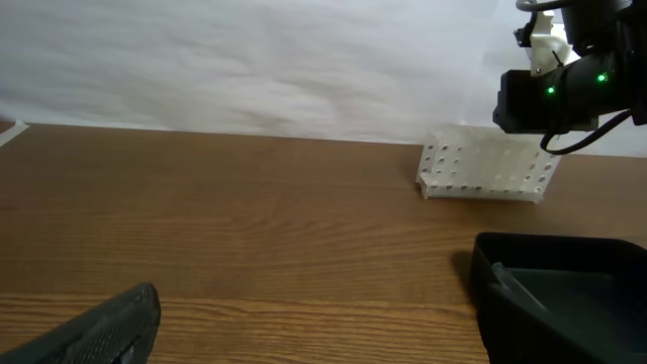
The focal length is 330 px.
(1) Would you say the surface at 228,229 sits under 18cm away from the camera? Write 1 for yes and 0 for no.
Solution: 0
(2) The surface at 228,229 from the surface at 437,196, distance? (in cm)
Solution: 30cm
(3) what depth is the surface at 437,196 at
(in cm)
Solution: 48cm
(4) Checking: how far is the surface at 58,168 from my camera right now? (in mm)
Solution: 478mm
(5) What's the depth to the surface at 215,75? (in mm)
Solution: 575mm
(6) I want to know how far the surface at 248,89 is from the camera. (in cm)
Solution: 59cm
